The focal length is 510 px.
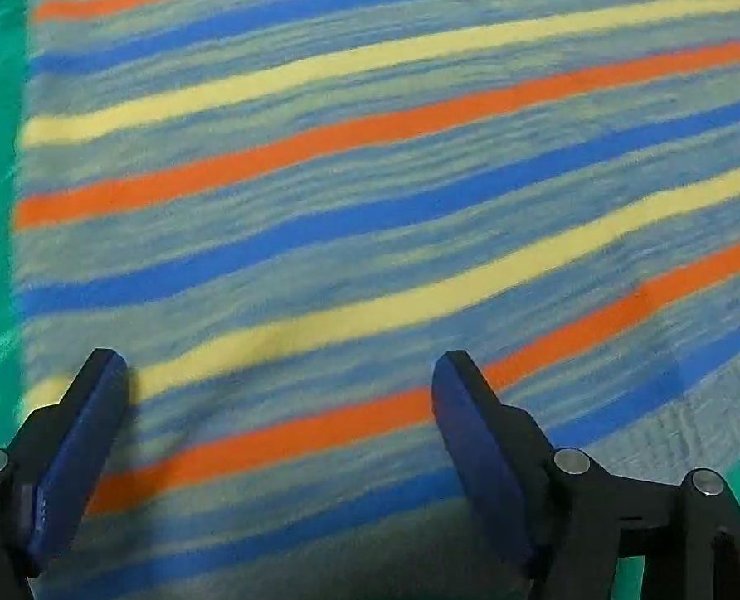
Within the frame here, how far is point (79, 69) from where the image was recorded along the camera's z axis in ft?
0.46

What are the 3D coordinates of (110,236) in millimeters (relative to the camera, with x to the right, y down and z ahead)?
(-73, -17, 132)

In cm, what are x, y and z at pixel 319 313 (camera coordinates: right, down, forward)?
(-1.3, 0.4, 13.5)

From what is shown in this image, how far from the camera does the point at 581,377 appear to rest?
140 millimetres

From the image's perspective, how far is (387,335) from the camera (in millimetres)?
136

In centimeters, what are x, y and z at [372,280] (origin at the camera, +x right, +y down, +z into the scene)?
(0.1, -0.5, 13.9)

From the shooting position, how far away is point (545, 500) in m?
0.08

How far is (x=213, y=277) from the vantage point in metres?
0.13

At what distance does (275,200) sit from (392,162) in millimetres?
37

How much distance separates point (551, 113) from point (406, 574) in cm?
14.8

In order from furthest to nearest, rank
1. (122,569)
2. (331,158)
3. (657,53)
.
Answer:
(657,53)
(331,158)
(122,569)

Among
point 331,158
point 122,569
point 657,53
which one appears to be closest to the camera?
point 122,569

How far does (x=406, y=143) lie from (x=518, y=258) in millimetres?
48

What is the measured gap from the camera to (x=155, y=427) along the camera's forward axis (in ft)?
0.40

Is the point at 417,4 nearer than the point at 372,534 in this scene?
No

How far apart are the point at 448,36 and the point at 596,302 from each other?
10.2 centimetres

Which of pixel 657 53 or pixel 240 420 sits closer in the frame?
pixel 240 420

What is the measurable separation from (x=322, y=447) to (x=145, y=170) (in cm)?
9.4

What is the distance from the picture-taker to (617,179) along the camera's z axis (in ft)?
0.52

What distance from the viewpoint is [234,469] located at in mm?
122

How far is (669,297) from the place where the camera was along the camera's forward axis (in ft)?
0.49

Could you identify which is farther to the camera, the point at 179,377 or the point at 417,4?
the point at 417,4

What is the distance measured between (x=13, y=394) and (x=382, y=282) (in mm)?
109
